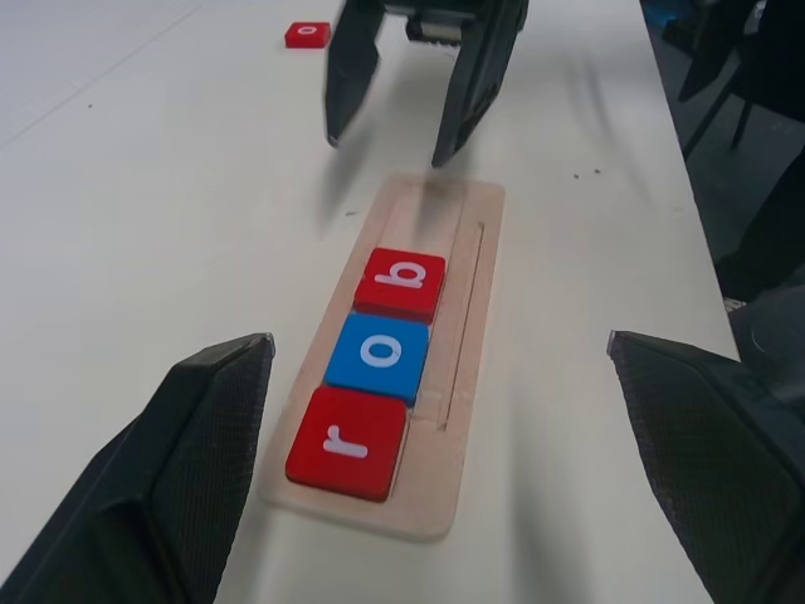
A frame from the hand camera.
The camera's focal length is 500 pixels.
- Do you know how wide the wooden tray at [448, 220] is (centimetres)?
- 6.2 cm
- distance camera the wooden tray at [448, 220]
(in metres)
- 0.237 m
